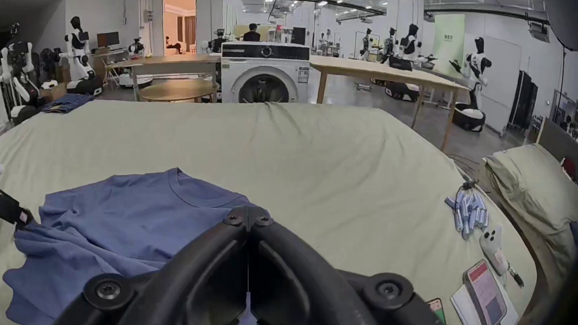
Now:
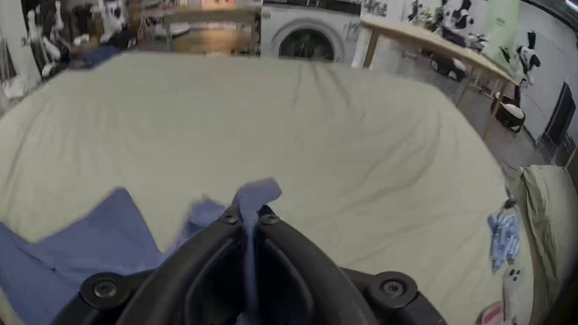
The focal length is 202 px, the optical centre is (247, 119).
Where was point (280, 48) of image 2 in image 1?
[240, 95]
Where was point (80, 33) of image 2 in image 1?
[47, 78]
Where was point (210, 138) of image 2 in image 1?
[183, 168]
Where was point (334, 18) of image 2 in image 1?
[286, 64]
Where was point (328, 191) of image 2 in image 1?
[286, 197]
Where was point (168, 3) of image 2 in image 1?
[133, 53]
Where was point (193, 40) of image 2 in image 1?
[158, 89]
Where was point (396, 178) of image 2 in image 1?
[344, 182]
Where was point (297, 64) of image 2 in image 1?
[255, 106]
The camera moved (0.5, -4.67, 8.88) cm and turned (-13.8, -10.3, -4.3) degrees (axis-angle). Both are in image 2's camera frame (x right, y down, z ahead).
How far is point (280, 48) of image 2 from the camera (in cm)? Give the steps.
Match in image 1: (240, 95)
Lens distortion: small
Without the rotation = (240, 95) rotated by (13.8, 10.3, 4.3) degrees = (281, 43)
Parallax in y = 43 - 48 = -5 px, too small to triangulate
Estimated depth ≈ 119.2 cm
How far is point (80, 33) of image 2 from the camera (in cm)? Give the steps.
Match in image 1: (47, 78)
Lens distortion: too large to triangulate
Estimated depth ≈ 313.1 cm
